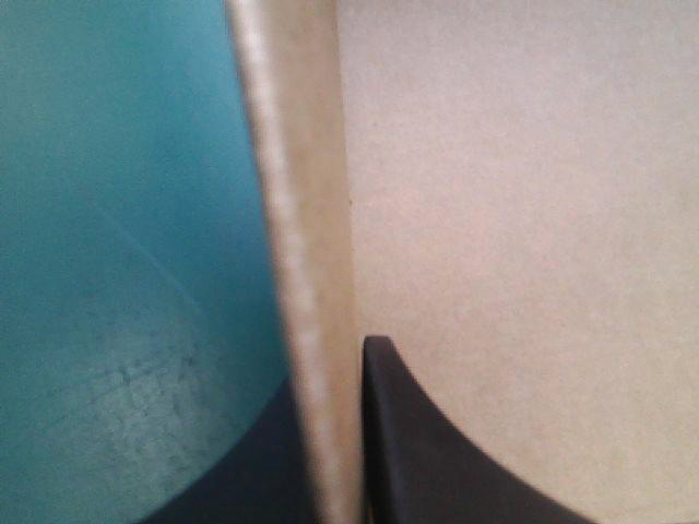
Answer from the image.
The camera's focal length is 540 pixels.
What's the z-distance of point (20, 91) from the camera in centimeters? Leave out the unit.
23.5

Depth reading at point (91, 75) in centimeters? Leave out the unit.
23.3

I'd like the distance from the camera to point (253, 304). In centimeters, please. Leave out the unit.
23.0

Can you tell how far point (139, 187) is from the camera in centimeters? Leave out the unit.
23.2

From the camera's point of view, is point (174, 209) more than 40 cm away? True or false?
false

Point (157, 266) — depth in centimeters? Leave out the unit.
23.2

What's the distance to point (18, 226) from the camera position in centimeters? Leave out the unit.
23.4

